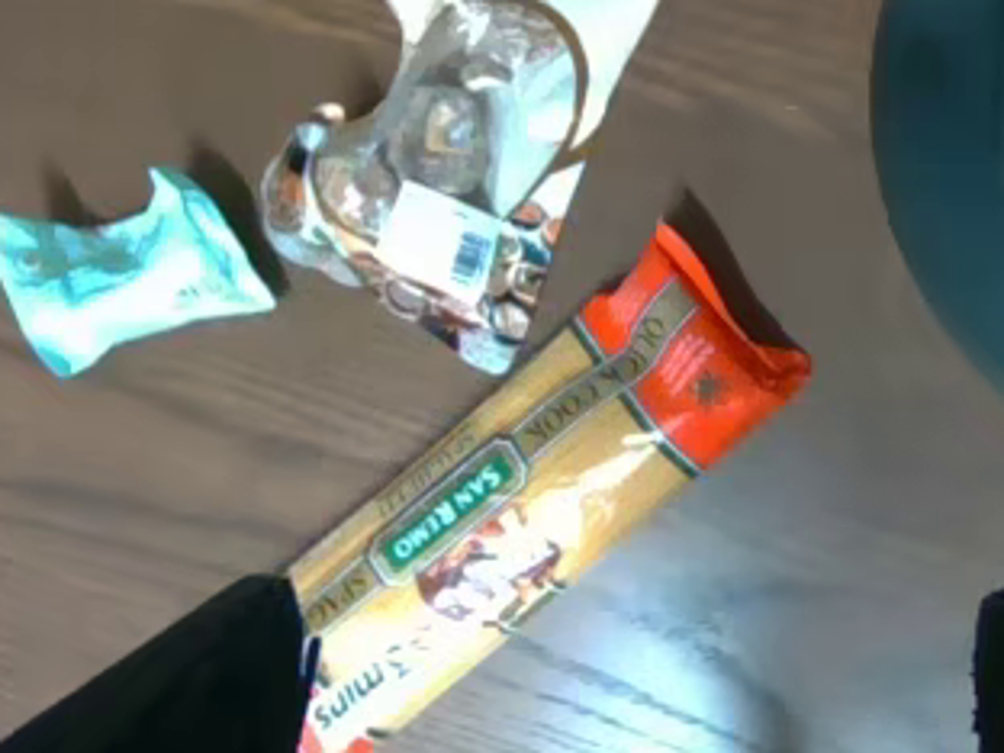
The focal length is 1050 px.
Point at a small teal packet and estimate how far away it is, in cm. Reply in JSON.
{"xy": [117, 271], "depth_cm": 47.6}
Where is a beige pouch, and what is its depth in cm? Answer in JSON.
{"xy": [461, 104], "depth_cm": 46.3}
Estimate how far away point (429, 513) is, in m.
0.44
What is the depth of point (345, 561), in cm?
45.1
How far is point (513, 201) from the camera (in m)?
0.47
